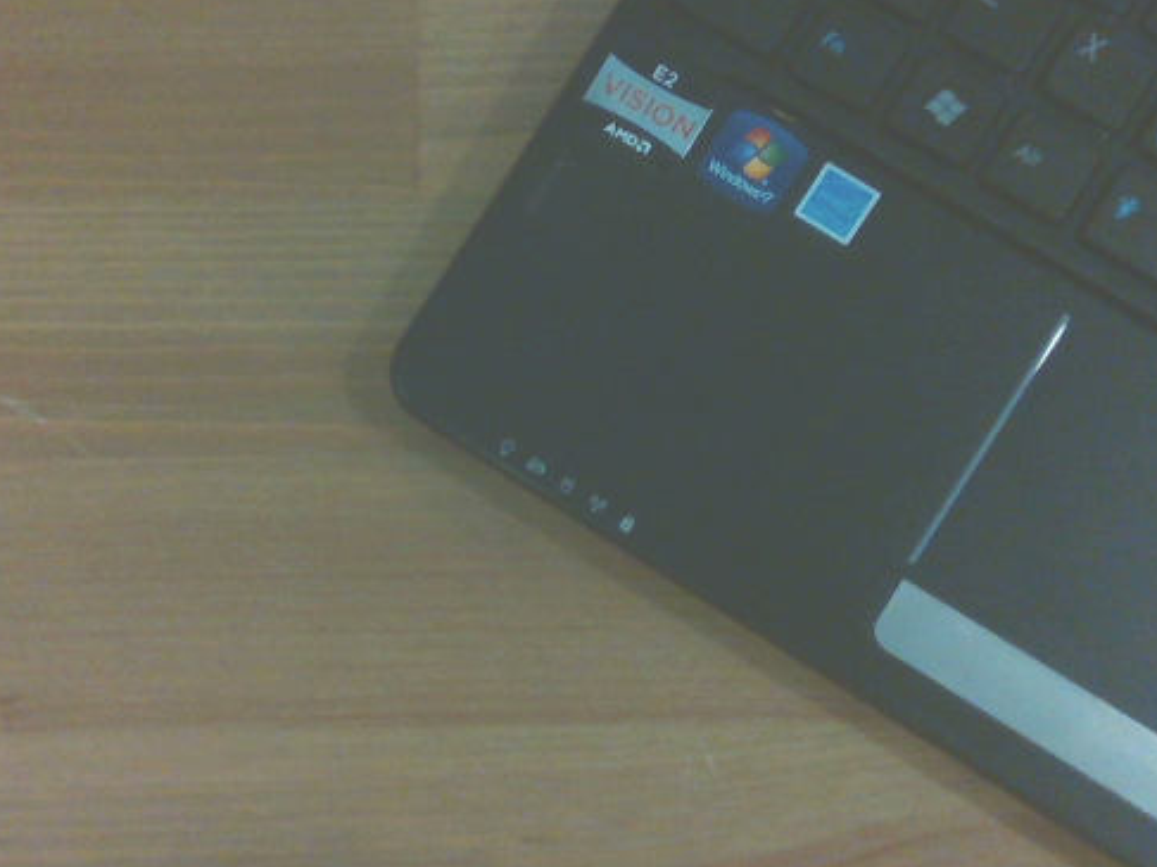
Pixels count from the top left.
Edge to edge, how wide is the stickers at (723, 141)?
14 millimeters or so.
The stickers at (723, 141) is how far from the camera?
237 millimeters.
